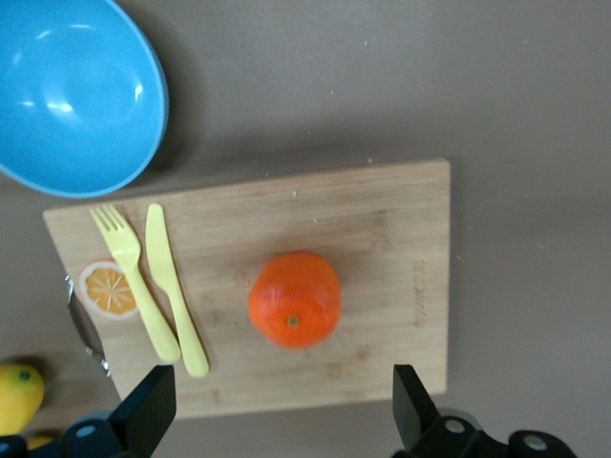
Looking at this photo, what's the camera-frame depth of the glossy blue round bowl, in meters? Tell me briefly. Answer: Somewhere near 0.266 meters.
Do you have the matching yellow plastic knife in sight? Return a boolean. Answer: true
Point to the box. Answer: The camera can't see the box from here.
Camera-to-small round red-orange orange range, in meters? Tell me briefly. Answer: I'd say 0.266 meters.
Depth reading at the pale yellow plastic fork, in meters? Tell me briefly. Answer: That's 0.315 meters.
